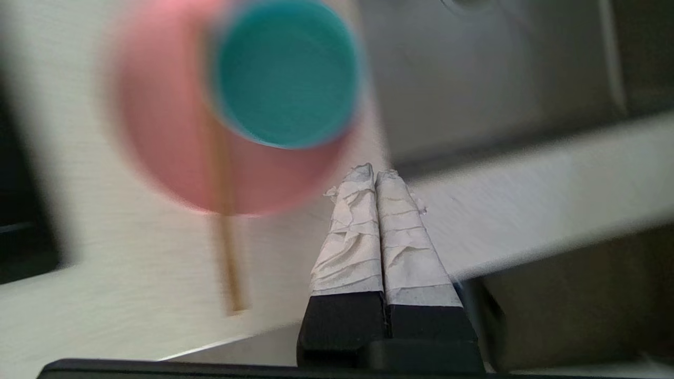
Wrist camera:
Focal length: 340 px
camera-to-spot at (38, 167) distance (metres): 0.293
blurred plate (x, y): (162, 136)
measured depth of the spot at (49, 48) (metres): 0.295
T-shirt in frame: no
